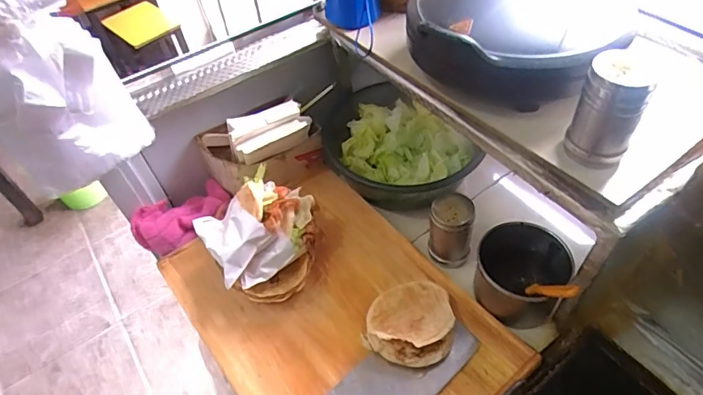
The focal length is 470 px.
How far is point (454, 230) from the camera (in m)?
0.659
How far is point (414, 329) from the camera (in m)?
0.596
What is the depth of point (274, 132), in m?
0.725
